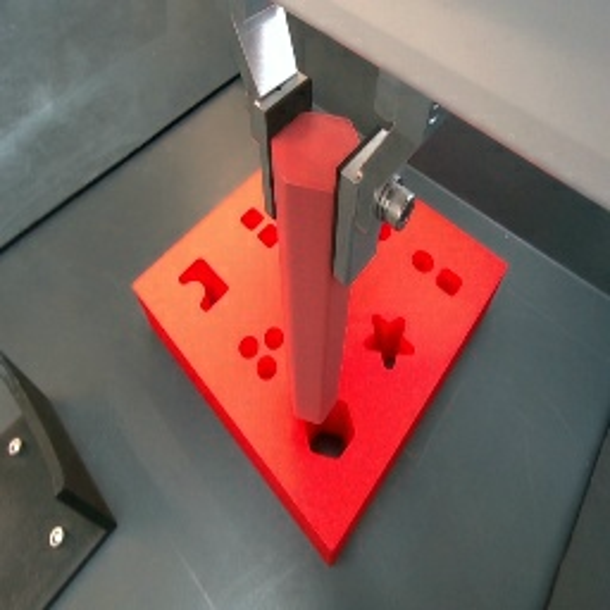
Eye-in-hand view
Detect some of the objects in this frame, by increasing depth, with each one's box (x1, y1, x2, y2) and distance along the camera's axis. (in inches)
- black plastic part: [0, 353, 114, 610]; 10.8 in
- red board with holes: [133, 176, 505, 562]; 13.5 in

